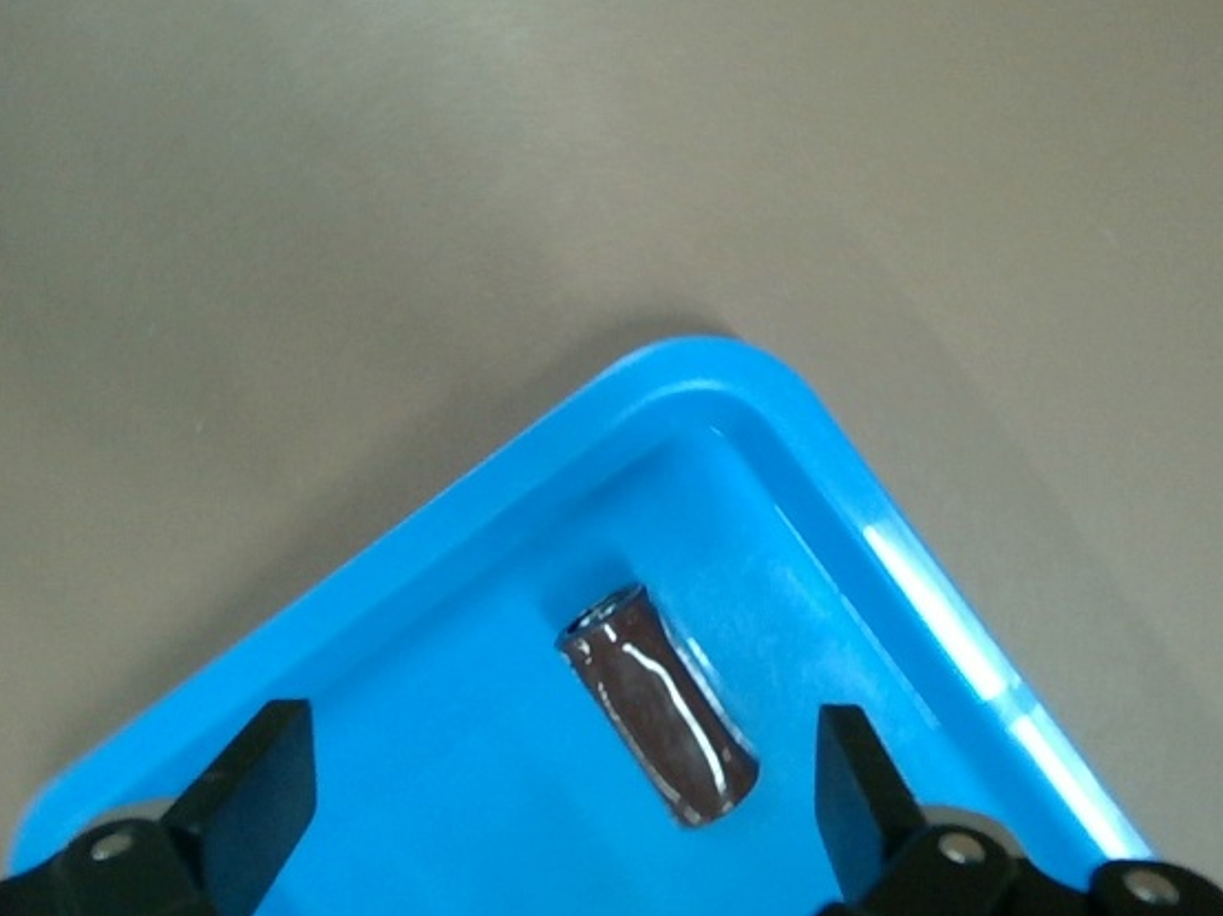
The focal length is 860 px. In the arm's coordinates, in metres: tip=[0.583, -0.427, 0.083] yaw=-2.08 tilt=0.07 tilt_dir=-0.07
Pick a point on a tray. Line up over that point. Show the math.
Tray: pixel (416, 773)
Spot straight below the gripper: (587, 654)
Gap right in the image ≈ -0.054 m
Gap up in the image ≈ -0.043 m
Image right, in the arm's axes = (cos(yaw), sin(yaw)) = (cos(-2.08), sin(-2.08)) = (-0.487, -0.873)
Image up, in the arm's axes = (-sin(yaw), cos(yaw)) = (0.873, -0.487)
Move = gap right × image right + gap up × image up = -0.054 × (-0.487, -0.873) + (-0.043) × (0.873, -0.487) = (-0.011, 0.068) m
Goal = tip + move = (0.583, -0.427) + (-0.011, 0.068) = (0.572, -0.359) m
Distance to move = √((-0.011)² + 0.068²) = 0.069 m
Lined up to begin with (within 0.02 m)? 0.069 ≥ 0.02, so no
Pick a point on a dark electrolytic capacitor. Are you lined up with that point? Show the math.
Dark electrolytic capacitor: pixel (656, 703)
Spot straight below the gripper: (587, 654)
Gap right in the image ≈ 0.018 m
Gap up in the image ≈ -0.013 m
Image right, in the arm's axes = (cos(yaw), sin(yaw)) = (cos(-2.08), sin(-2.08)) = (-0.487, -0.873)
Image up, in the arm's axes = (-sin(yaw), cos(yaw)) = (0.873, -0.487)
Move = gap right × image right + gap up × image up = 0.018 × (-0.487, -0.873) + (-0.013) × (0.873, -0.487) = (-0.020, -0.009) m
Goal = tip + move = (0.583, -0.427) + (-0.020, -0.009) = (0.563, -0.436) m
Distance to move = √((-0.020)² + (-0.009)²) = 0.022 m
Lined up (within 0.02 m)? 0.022 ≥ 0.02, so no
